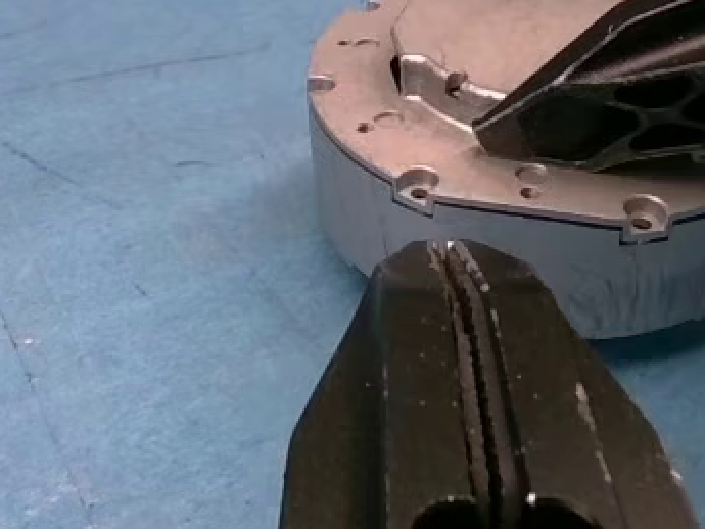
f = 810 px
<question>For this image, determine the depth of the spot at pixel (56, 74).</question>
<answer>235 millimetres.</answer>
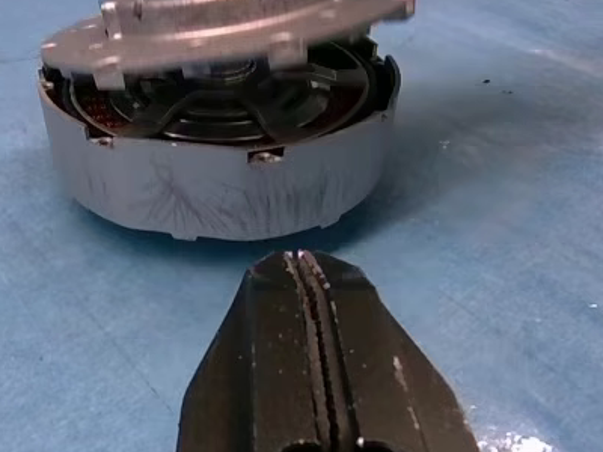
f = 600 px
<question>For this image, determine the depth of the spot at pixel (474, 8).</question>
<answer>325 millimetres.</answer>
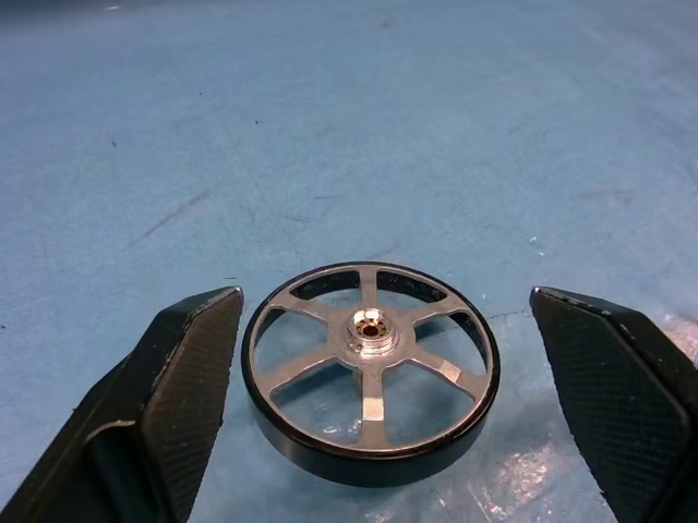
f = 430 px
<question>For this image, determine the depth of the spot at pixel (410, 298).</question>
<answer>185 millimetres.</answer>
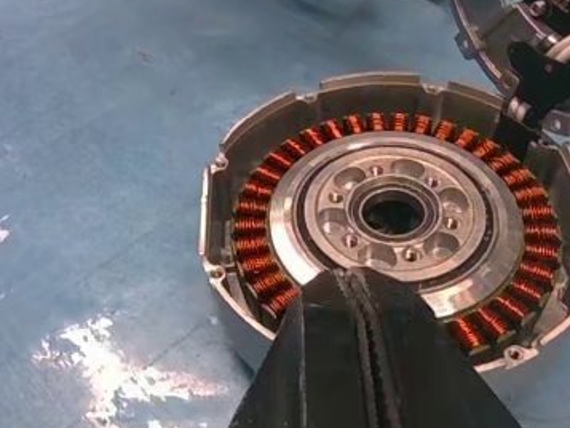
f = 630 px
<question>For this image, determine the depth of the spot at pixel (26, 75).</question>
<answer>243 millimetres.</answer>
